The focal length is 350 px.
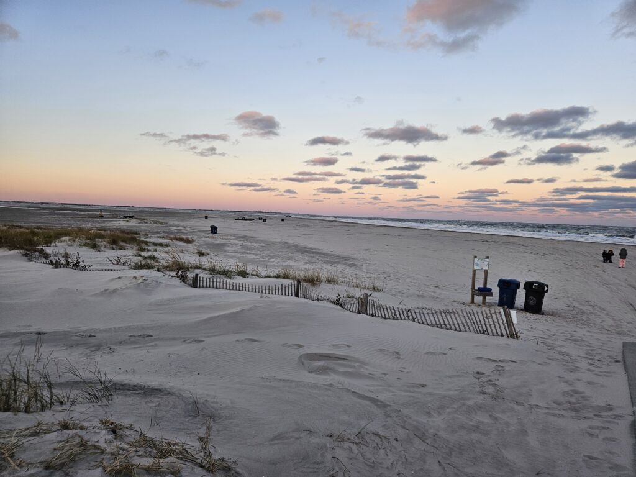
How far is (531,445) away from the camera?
3.68 meters

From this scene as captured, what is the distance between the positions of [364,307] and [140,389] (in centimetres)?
567

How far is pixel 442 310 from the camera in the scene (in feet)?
28.2

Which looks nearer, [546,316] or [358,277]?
[546,316]

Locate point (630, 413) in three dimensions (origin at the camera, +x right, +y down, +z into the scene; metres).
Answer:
(3.97, 2.23, 4.44)

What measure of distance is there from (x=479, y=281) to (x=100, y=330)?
15.1 m

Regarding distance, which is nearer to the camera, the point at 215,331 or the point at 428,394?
the point at 428,394

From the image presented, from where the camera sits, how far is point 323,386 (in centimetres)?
442

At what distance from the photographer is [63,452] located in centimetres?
218

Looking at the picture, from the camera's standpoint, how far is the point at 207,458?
261cm

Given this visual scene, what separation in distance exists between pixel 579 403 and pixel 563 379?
0.87 m

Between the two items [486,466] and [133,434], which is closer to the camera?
[133,434]

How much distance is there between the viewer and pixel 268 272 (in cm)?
1572

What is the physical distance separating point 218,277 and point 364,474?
983cm

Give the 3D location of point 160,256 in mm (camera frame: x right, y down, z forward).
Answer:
(-7818, 910, 17359)

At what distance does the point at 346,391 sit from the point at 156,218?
79202 millimetres

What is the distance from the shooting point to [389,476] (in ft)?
9.75

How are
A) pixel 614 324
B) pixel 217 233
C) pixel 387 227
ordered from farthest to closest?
pixel 387 227 → pixel 217 233 → pixel 614 324

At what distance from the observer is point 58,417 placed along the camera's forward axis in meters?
2.80

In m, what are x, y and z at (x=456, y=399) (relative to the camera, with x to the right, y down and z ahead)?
(1.81, 2.10, 4.57)

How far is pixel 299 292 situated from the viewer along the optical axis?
33.8 feet

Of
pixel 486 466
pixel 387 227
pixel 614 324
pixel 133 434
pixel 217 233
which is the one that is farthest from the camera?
pixel 387 227

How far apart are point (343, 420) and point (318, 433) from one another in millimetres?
400
